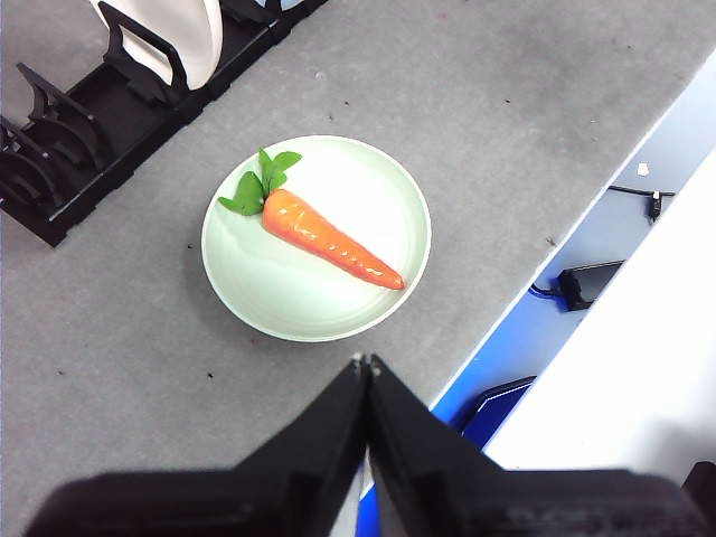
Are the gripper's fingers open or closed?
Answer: Closed, tips together
From this vantage point, how far off is the plate at (x=270, y=285)? In inches, please. Leave out the unit.
Answer: 17.7
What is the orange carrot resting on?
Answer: The carrot is resting on a round, pale green plate.
Judging from the image, how far is the spot at (x=290, y=178) from the spot at (x=308, y=190)? In inches, please. Leave out the unit.
Answer: 0.8
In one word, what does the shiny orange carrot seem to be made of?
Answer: Plastic
Please determine how far apart the plate at (x=270, y=285) and the spot at (x=290, y=132) are. In inches, please. Leave out the unit.
Answer: 6.7
How far back from the lens is the spot at (x=41, y=349)? In inches, please. Leave out the unit.
Answer: 17.1
